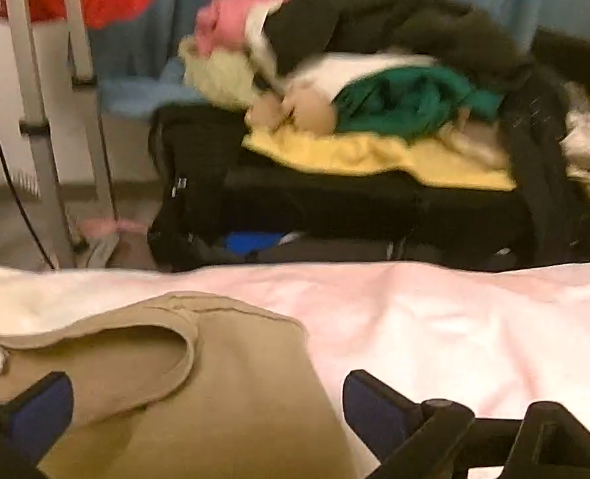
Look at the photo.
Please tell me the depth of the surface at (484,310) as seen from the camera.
28.3 centimeters

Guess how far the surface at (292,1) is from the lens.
74.0 centimeters

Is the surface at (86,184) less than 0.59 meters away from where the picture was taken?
no

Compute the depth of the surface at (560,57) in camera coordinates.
107.1 centimeters

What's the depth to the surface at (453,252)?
79.5 centimeters

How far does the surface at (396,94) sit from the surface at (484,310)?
52.8 centimeters

